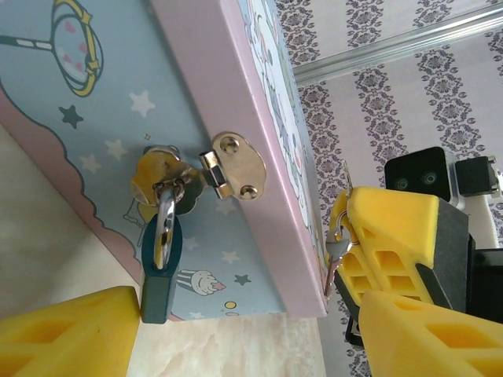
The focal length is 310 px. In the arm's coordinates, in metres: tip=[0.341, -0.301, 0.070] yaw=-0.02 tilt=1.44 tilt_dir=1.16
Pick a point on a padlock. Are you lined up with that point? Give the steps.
Padlock: at (161, 271)
Spot straight below the gripper: (175, 312)
Gap right in the picture: about -0.021 m
Gap up in the picture: about 0.004 m
Picture right, in the arm's axes = (cos(yaw), sin(yaw)) = (cos(-0.02), sin(-0.02)) = (1.000, -0.020)
Picture up, in the arm's axes = (-sin(yaw), cos(yaw)) = (0.020, 1.000)
Move = gap right * picture right + gap up * picture up = -0.021 * (1.000, -0.020) + 0.004 * (0.020, 1.000) = (-0.021, 0.004) m
New position = tip + move = (0.341, -0.301) + (-0.021, 0.004) = (0.320, -0.297) m
Length of the move = sqrt((-0.021)^2 + 0.004^2) = 0.021 m
Lined up (within 0.02 m)? 0.021 >= 0.02, so no
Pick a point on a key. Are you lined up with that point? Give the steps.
Key: at (334, 255)
Spot straight below the gripper: (175, 312)
Gap right in the picture: about 0.039 m
Gap up in the picture: about 0.033 m
Picture right, in the arm's axes = (cos(yaw), sin(yaw)) = (cos(-0.02), sin(-0.02)) = (1.000, -0.020)
Picture up, in the arm's axes = (-sin(yaw), cos(yaw)) = (0.020, 1.000)
Move = gap right * picture right + gap up * picture up = 0.039 * (1.000, -0.020) + 0.033 * (0.020, 1.000) = (0.040, 0.032) m
New position = tip + move = (0.341, -0.301) + (0.040, 0.032) = (0.381, -0.269) m
Length of the move = sqrt(0.040^2 + 0.032^2) = 0.051 m
Lined up (within 0.02 m)? 0.051 >= 0.02, so no
